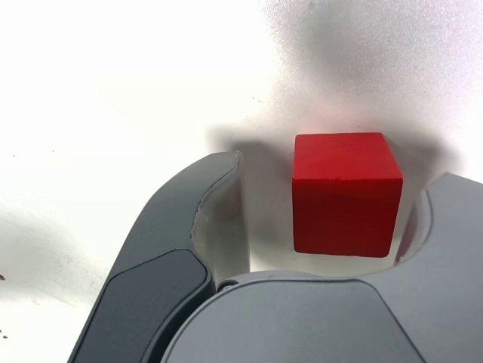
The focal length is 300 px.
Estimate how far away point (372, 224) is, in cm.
11.6
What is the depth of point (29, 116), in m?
0.172
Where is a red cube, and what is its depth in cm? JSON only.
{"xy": [346, 193], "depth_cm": 11.1}
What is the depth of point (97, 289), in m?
0.264
